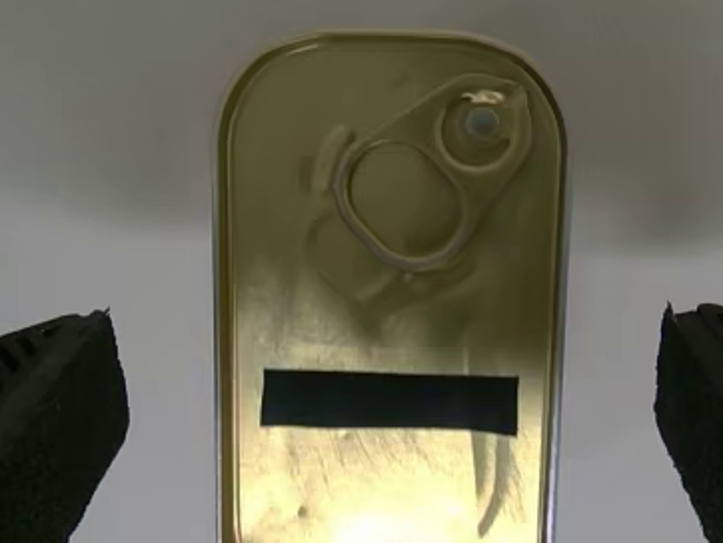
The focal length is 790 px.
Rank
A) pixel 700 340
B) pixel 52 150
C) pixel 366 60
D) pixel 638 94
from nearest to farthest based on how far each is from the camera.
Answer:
pixel 700 340, pixel 366 60, pixel 638 94, pixel 52 150

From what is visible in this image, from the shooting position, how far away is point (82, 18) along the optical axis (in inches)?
7.05

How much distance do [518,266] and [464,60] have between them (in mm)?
33

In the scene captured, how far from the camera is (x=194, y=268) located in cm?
18.2

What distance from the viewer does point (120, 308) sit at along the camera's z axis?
0.614 ft

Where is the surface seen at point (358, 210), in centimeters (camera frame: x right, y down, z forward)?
(0.0, -1.0, 12.7)

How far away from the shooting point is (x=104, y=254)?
0.610 feet

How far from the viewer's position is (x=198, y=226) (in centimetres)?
18.1

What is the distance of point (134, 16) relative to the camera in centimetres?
17.7

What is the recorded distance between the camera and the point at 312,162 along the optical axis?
0.127 meters

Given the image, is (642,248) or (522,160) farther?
(642,248)

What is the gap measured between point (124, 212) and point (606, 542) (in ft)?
0.434

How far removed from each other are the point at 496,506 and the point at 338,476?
2.7 centimetres

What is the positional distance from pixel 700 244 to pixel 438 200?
70 mm

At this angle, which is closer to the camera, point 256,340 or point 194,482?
point 256,340

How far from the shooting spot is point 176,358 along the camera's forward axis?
186mm

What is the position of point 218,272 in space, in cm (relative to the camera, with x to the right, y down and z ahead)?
(-2.3, 0.0, 13.4)

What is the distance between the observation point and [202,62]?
0.175 metres

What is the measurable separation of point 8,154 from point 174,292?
0.049 metres

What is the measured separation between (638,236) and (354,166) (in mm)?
71

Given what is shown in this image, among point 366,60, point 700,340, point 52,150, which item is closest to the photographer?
point 700,340

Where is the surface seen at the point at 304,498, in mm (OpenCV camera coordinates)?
(-10, 39, 135)

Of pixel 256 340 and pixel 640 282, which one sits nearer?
pixel 256 340
